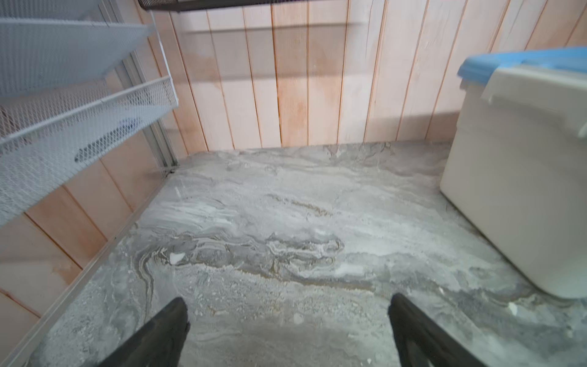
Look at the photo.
the lid distance from viewpoint: 235 mm.
end effector to the white bin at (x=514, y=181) axial: 136 mm.
the white bin lateral position vs fingertips: Right by 246 mm.
the lid height off gripper centerline, wrist view: Up by 103 mm.
